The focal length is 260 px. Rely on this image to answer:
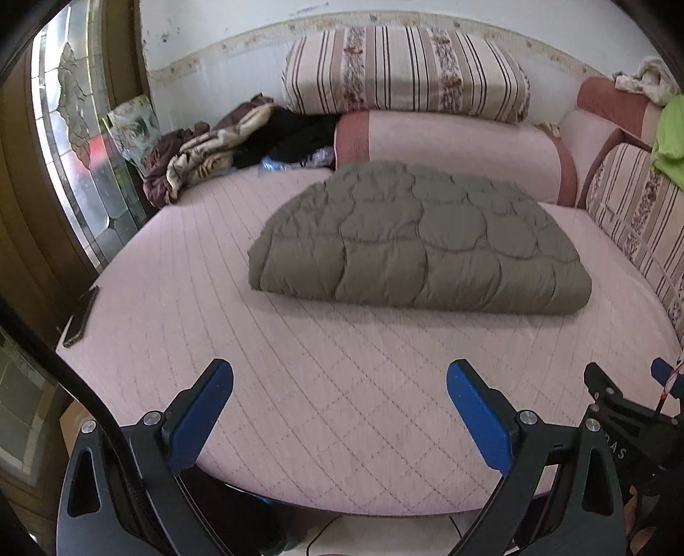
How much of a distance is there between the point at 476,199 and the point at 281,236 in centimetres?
31.0

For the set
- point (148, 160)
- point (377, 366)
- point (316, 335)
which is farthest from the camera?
point (148, 160)

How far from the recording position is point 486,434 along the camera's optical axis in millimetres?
69

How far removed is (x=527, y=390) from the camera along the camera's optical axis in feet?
0.772

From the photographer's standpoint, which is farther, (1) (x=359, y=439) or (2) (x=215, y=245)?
(2) (x=215, y=245)

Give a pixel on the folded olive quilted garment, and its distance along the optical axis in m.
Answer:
(421, 240), 0.308 m

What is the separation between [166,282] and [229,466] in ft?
1.138

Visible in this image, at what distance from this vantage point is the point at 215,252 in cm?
46.8

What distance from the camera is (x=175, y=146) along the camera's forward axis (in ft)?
2.505

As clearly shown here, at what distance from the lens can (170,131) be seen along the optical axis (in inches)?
35.55

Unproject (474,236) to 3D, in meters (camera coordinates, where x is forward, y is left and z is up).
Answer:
(0.305, -0.174, 0.065)

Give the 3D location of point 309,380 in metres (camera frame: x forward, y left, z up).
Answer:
(0.276, 0.034, -0.104)

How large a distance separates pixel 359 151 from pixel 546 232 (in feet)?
1.746

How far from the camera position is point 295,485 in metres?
0.196

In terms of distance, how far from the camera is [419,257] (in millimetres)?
298

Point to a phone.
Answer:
[81,315]

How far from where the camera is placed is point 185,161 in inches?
26.25

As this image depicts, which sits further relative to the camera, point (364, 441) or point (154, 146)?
point (154, 146)

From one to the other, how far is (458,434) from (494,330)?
0.157 meters
